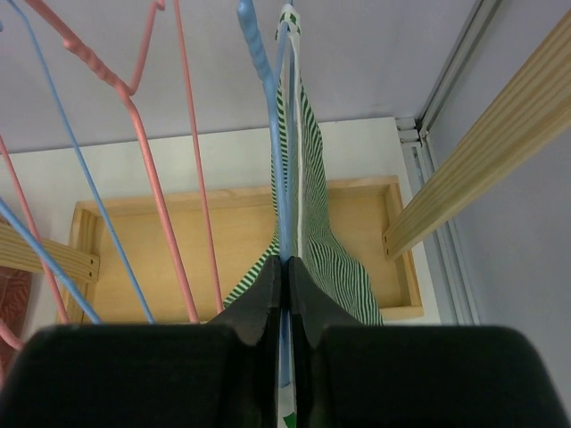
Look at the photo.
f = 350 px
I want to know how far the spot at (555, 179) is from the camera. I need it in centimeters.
roughly 40.4cm
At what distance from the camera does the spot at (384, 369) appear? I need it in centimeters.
roughly 3.1cm
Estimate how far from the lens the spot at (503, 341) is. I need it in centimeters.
roughly 3.3cm
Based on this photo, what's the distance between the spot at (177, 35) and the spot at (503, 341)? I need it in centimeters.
roughly 56.3cm
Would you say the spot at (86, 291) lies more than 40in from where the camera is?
no
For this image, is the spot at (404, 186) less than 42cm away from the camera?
no
